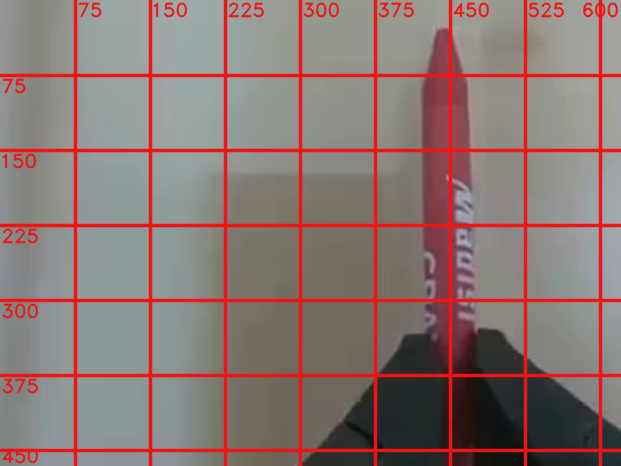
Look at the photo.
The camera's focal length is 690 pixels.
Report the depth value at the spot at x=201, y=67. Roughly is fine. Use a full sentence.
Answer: The spot at x=201, y=67 has a depth from the camera of 14cm.
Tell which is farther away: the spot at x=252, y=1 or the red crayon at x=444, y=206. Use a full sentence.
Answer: Of the spot at x=252, y=1 and the red crayon at x=444, y=206, the one sitting further away is the spot at x=252, y=1.
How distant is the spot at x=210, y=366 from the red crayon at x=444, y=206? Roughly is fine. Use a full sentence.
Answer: The estimated distance from the spot at x=210, y=366 to the red crayon at x=444, y=206 is 6cm.
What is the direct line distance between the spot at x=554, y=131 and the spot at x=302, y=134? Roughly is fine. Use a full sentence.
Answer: The distance of the spot at x=554, y=131 from the spot at x=302, y=134 is about 5cm.
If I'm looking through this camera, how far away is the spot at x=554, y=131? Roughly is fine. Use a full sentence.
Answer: Seen from the camera, the spot at x=554, y=131 lies at a depth of 12cm.
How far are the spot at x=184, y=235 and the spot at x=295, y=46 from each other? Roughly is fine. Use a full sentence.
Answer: From the spot at x=184, y=235 to the spot at x=295, y=46 it is 4cm.
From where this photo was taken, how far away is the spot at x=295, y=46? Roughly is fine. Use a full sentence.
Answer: As far as I can tell, the spot at x=295, y=46 is 13cm from the camera.
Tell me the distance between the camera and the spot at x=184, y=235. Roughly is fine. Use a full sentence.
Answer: The camera's distance to the spot at x=184, y=235 comes out to 13cm.
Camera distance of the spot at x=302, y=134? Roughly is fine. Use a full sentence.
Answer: The camera sees the spot at x=302, y=134 at a depth of 13cm.
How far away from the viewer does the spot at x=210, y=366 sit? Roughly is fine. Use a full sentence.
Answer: The distance from the camera to the spot at x=210, y=366 is 13cm.
